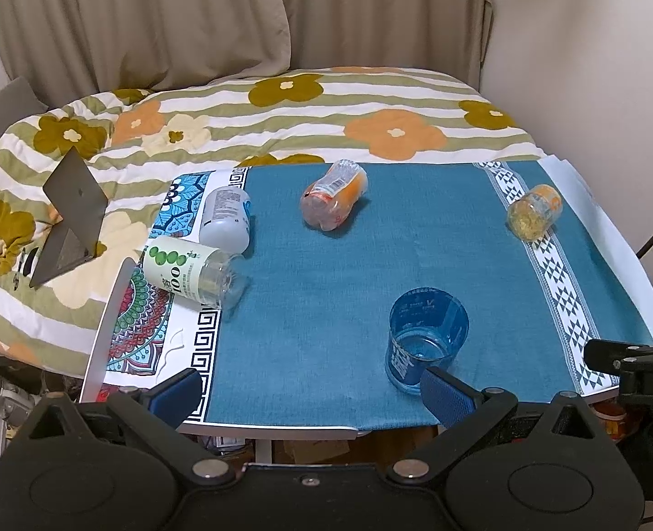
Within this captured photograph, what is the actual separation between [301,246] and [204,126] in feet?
2.67

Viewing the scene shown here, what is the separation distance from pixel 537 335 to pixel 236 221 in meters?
0.36

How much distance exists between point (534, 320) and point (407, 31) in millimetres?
1426

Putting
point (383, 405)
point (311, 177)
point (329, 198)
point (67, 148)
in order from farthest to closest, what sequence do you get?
1. point (67, 148)
2. point (311, 177)
3. point (329, 198)
4. point (383, 405)

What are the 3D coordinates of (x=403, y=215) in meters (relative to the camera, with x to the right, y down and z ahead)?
(0.103, -0.067, 0.442)

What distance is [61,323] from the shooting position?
1.929 feet

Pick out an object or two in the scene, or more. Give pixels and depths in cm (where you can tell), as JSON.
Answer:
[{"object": "dark folded stand", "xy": [70, 219], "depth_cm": 57.5}, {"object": "table", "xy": [104, 323], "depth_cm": 30.7}, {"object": "flowered quilt", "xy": [364, 109], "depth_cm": 98.5}, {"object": "clear blue plastic cup", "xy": [427, 339]}]

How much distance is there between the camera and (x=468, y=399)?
9.9cm

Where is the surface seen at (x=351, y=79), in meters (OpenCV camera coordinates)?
(0.098, -0.677, 1.104)

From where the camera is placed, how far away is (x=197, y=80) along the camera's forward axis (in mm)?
1294

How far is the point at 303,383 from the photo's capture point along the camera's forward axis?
0.30 metres

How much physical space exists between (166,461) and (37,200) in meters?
1.10

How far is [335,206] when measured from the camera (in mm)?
388

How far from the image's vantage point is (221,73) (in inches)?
50.11

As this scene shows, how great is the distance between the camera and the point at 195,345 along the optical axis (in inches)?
12.95

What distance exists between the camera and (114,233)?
0.70m

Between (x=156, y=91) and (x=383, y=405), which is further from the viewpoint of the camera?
(x=156, y=91)

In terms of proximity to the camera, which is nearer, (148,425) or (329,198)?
(148,425)
